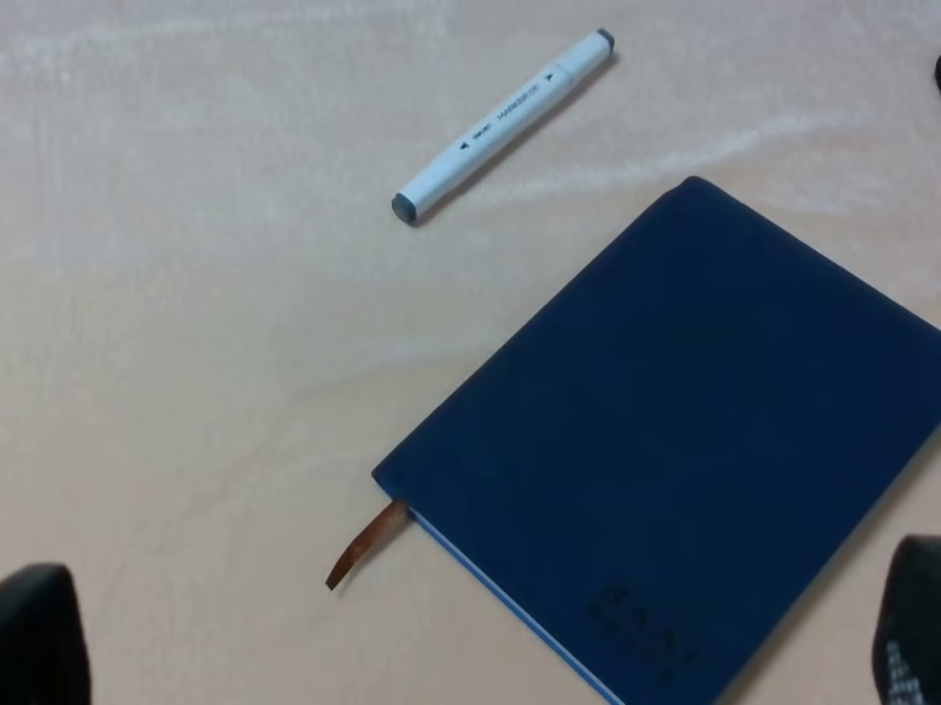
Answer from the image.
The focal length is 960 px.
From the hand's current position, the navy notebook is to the right.
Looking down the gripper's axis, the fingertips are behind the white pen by 388 mm.
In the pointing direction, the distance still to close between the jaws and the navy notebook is 240 mm.
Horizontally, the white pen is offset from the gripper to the right.
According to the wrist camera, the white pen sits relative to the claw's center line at 23 mm up.
